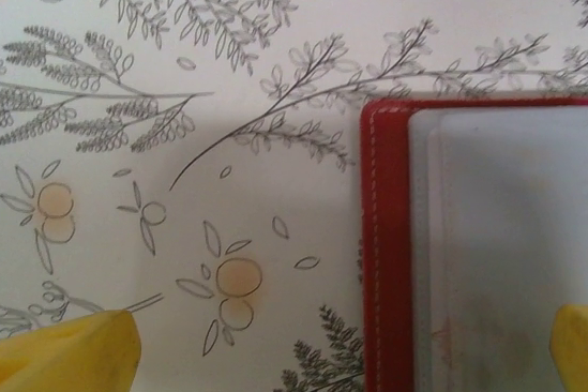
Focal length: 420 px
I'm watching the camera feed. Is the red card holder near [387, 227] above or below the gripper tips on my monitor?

above

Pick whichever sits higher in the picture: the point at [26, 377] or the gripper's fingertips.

the gripper's fingertips

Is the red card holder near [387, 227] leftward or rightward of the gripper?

right

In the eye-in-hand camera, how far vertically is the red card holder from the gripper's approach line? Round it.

0.01 meters up

